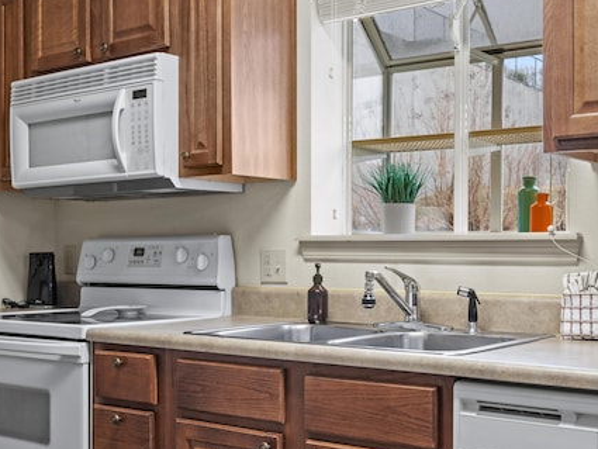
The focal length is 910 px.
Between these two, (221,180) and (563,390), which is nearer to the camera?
(563,390)

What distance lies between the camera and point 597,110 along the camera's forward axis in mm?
2039

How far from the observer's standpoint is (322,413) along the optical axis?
2.14 m

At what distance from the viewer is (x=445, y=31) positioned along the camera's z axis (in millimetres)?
2958

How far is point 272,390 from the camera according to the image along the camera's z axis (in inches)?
88.1

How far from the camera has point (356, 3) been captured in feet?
9.68

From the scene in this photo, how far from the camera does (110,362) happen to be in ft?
8.57

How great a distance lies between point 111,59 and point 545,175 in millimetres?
1484

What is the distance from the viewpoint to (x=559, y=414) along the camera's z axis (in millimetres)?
1759

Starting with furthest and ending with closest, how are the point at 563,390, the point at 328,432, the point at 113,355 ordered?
the point at 113,355 > the point at 328,432 > the point at 563,390

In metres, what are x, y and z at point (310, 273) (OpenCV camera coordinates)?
(0.04, 0.16, 3.00)

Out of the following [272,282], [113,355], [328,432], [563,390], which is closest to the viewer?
[563,390]

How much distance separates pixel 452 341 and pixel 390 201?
57 centimetres

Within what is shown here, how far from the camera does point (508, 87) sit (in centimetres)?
279

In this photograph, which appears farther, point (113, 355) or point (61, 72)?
point (61, 72)

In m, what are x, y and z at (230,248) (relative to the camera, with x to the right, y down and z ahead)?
(-0.24, 0.08, 3.18)

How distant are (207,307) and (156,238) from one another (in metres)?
0.36

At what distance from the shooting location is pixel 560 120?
2088mm

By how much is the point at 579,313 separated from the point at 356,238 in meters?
0.80

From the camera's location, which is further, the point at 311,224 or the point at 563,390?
the point at 311,224

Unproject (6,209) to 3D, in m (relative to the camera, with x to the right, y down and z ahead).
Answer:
(-1.15, -0.06, 3.64)

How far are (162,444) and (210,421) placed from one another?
200 mm

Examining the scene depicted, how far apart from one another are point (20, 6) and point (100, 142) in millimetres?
759
